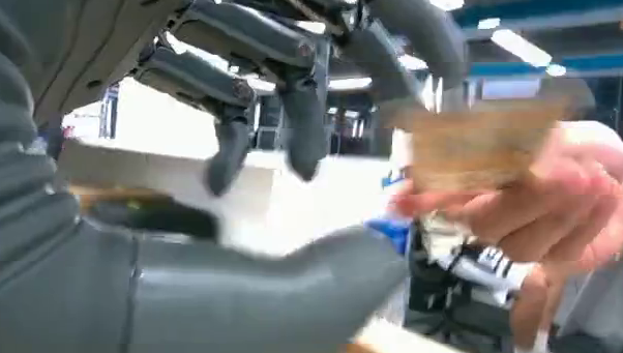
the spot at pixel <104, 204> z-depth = 41.9 inches
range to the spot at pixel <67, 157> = 52.5 inches
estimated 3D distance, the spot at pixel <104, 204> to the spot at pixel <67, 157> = 14.3 inches
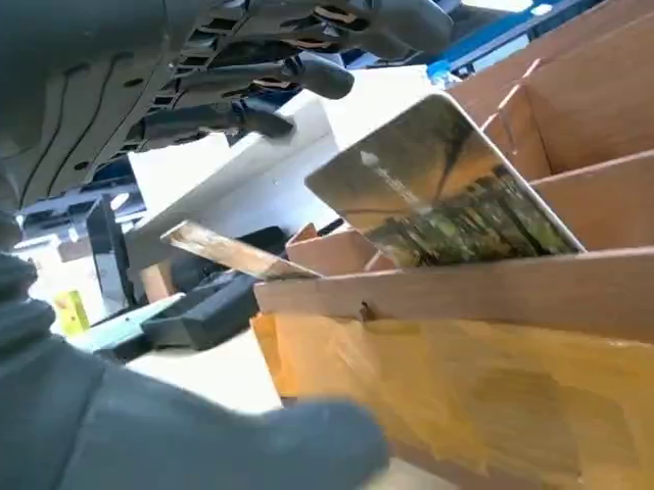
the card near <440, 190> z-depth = 3.6 inches
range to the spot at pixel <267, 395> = 10.3 inches
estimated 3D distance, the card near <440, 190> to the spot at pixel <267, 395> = 8.1 inches
